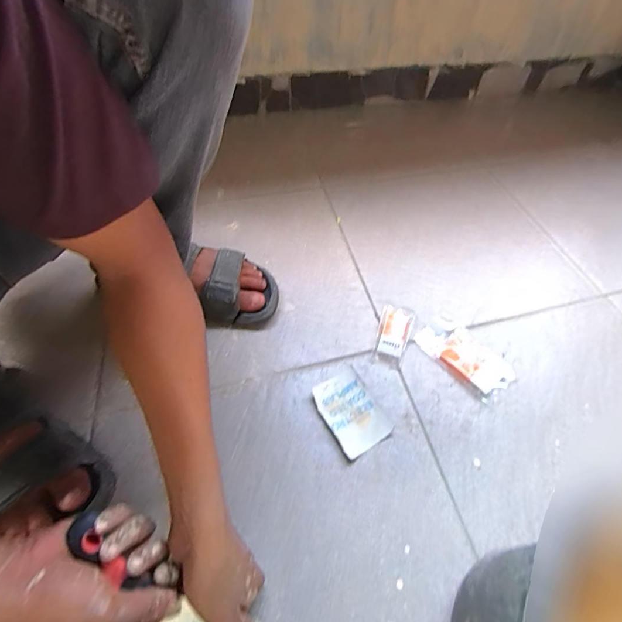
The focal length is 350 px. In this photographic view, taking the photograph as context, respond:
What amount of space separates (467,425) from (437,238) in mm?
347

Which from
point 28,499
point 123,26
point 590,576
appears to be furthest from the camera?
point 28,499

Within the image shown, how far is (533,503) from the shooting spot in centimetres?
39.8

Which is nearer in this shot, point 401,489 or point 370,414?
point 401,489

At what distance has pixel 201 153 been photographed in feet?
1.03

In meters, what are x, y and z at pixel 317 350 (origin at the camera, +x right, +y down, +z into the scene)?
(0.013, 0.056, 0.520)

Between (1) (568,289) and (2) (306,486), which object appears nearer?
(2) (306,486)

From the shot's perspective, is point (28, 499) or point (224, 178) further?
point (224, 178)

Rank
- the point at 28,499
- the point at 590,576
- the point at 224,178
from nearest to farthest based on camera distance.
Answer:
the point at 590,576
the point at 28,499
the point at 224,178

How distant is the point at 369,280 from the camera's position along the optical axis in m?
0.58

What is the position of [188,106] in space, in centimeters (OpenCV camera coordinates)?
(-9.1, -15.4, 25.7)

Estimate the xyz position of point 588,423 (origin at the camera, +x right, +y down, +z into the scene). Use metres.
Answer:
(0.367, 0.147, 0.442)

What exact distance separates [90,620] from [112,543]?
1.70 inches

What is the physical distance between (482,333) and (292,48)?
0.80 metres

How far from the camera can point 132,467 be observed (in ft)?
1.45

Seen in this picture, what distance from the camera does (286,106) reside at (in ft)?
3.00

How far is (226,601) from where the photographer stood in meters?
0.31

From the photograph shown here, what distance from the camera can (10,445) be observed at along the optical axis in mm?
397

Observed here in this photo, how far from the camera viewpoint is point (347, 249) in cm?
62.8

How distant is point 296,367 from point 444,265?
32.3cm

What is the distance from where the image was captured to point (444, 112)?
0.96m

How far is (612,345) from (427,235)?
34.2cm

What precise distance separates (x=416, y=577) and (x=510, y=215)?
63.8 centimetres
